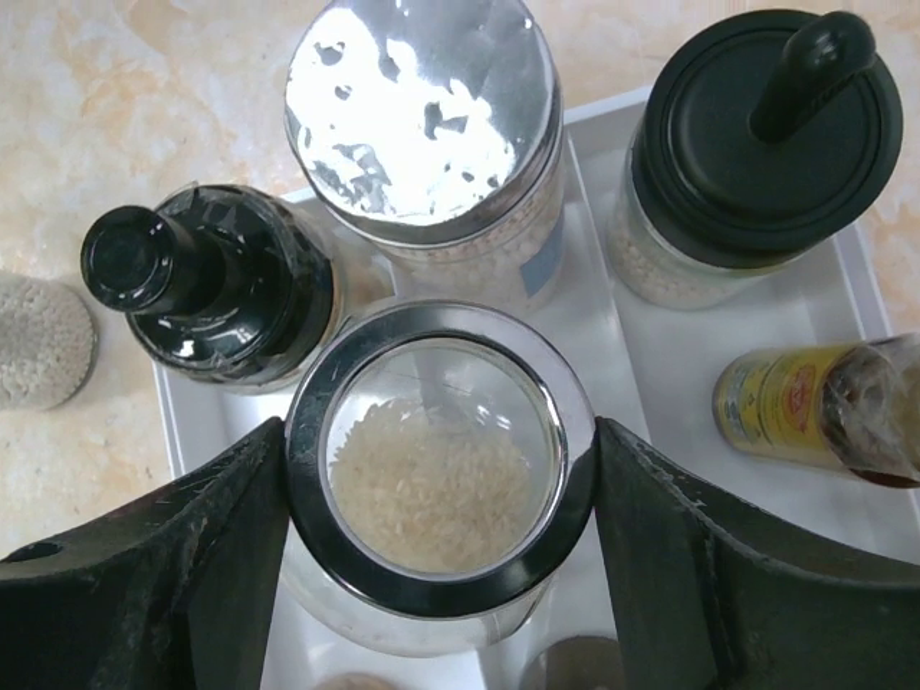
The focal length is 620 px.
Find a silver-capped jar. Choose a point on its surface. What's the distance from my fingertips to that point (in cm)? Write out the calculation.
Where the fingertips would meet: pixel (449, 435), depth ~ 14.9 cm
Silver-capped jar: pixel (421, 99), depth ~ 12.4 cm
Forward = object depth - fingertip depth = 12.4 - 14.9 = -2.5 cm
Right of the fingertips ~ -0.5 cm
Down from the fingertips ~ -7.0 cm
Total distance = sqrt(forward**2 + right**2 + down**2) = sqrt((-2.5)**2 + (-0.5)**2 + (-7.0)**2) = 7.4 cm
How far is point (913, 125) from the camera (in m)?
0.25
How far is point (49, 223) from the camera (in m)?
0.32
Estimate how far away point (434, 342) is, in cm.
13.6
